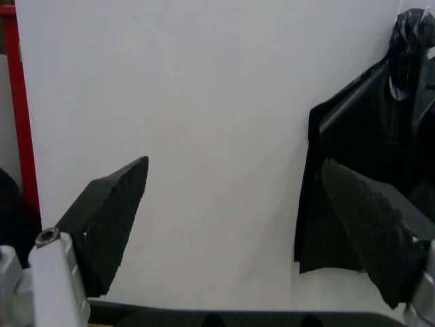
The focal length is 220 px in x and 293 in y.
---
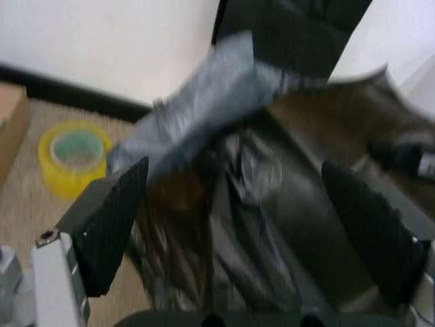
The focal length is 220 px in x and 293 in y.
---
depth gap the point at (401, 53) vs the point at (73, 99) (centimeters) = 8.3
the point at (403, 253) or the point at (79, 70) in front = point at (403, 253)
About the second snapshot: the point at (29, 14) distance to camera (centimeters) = 40.8
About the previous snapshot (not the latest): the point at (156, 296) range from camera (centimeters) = 56.9
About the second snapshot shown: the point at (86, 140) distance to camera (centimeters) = 44.5
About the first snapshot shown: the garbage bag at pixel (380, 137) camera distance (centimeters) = 43.1
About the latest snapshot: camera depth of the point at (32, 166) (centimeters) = 40.1
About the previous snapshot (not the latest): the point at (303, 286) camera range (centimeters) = 55.0
